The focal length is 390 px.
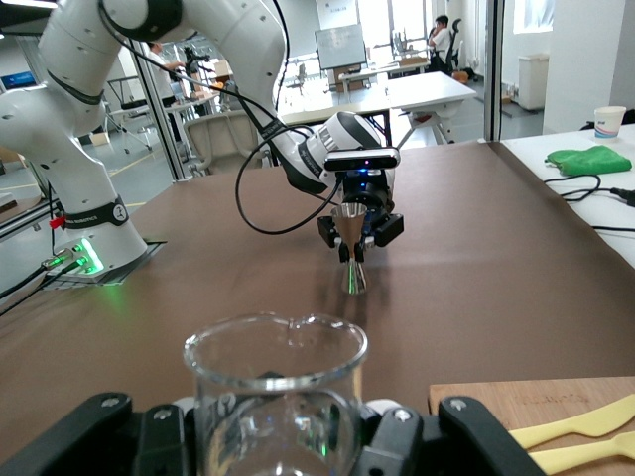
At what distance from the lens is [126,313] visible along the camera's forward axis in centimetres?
70.1

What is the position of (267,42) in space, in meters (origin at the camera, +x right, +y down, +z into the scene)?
(-0.089, -0.335, 0.647)

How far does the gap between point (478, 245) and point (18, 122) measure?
0.861 metres

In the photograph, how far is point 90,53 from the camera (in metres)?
0.684

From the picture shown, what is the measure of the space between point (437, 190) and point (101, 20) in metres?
0.786

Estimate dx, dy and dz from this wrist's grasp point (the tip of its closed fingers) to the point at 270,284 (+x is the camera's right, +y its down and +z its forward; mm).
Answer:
(-81, 22, 546)

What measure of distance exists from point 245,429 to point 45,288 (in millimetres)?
945

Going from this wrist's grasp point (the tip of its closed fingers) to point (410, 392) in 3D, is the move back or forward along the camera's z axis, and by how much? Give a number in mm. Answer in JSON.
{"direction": "forward", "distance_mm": 282}

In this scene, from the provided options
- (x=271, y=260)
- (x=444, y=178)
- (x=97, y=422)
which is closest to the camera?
(x=97, y=422)

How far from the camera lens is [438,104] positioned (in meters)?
2.320

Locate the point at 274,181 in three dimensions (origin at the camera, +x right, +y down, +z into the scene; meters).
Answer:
(-0.153, -0.194, 1.289)

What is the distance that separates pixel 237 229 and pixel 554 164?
84.4cm

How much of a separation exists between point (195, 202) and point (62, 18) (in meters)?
0.633

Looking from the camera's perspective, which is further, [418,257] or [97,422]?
[418,257]

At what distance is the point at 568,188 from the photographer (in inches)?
33.80

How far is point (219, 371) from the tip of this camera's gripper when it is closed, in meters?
0.038

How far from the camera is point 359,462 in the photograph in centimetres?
8.8

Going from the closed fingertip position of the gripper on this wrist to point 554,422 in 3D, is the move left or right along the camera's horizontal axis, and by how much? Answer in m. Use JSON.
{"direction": "right", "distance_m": 0.232}

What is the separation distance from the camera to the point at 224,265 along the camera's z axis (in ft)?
2.643

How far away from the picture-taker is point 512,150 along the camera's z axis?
46.17 inches

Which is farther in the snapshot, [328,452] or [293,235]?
[293,235]

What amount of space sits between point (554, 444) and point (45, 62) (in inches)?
37.29

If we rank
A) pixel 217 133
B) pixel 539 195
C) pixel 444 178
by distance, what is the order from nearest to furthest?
pixel 539 195
pixel 444 178
pixel 217 133

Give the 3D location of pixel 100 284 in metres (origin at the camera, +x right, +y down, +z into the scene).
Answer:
(-0.473, 0.096, 0.822)

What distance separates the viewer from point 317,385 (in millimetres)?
120

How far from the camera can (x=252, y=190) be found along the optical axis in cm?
123.8
